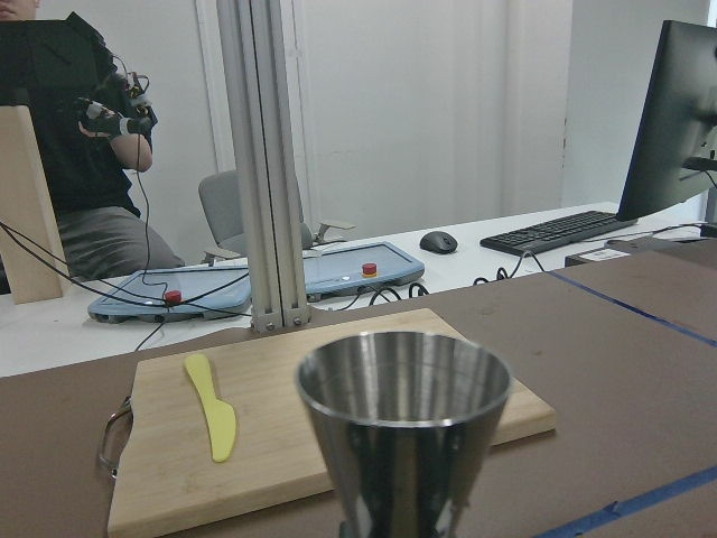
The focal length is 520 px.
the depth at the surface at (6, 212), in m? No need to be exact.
About 1.04 meters

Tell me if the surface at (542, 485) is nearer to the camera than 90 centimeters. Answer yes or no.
Yes

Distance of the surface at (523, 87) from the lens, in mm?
About 2372 millimeters

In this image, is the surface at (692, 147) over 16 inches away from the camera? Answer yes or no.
Yes

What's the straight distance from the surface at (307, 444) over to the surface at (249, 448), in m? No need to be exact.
About 0.04 meters

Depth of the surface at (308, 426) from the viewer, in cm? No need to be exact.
About 41 centimeters

